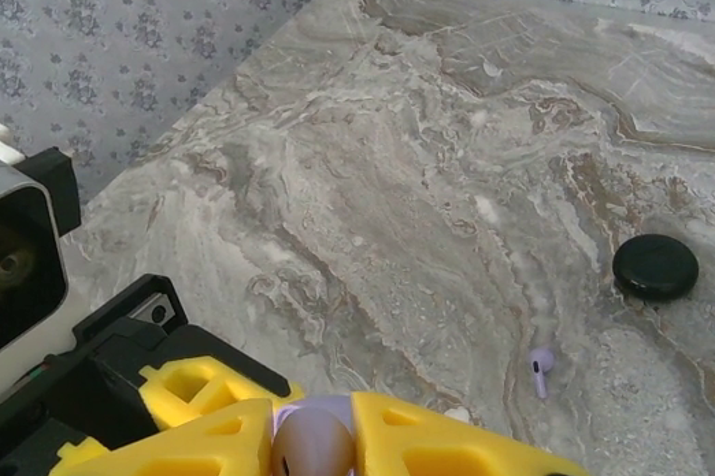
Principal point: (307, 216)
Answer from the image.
What is the camera-relative position of the lavender earbud, in centimetres, with the axes x right, y down, z forward?
(0.1, 3.8, 8.3)

Quick one: the small black round puck relative to the gripper fingertips, in centimetres, axes x right, y down, z forward?
(23.0, -0.3, 25.9)

